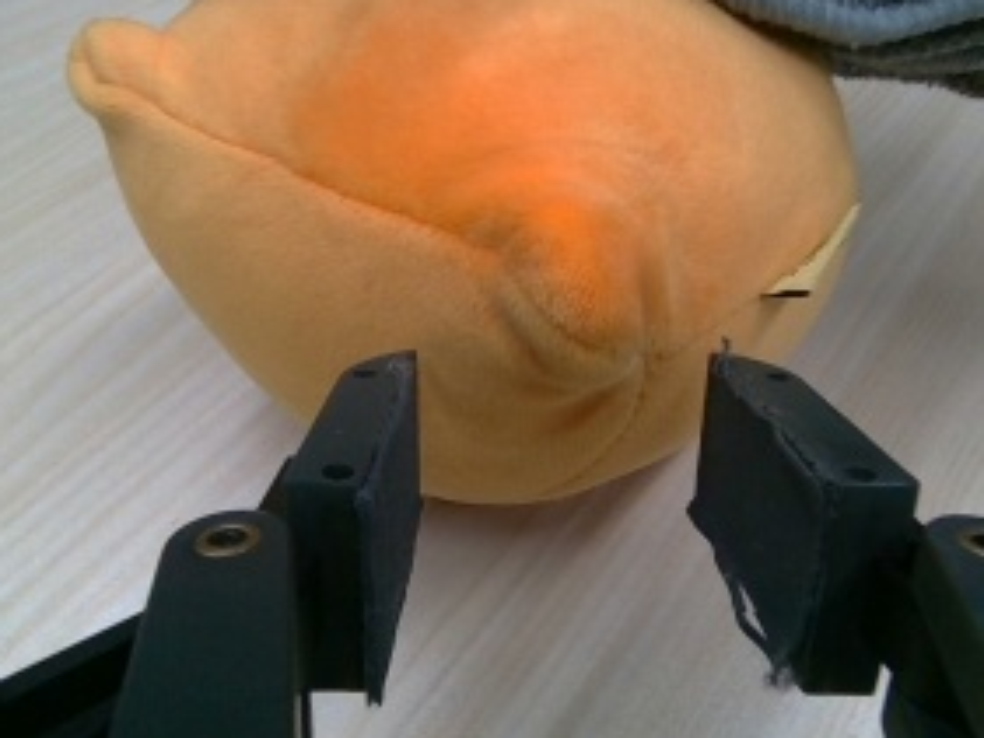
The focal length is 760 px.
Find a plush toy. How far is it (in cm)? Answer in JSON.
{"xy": [488, 187], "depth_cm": 11.3}
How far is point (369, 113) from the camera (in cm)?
12.2
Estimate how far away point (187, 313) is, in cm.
21.2
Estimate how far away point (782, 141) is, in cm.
12.8
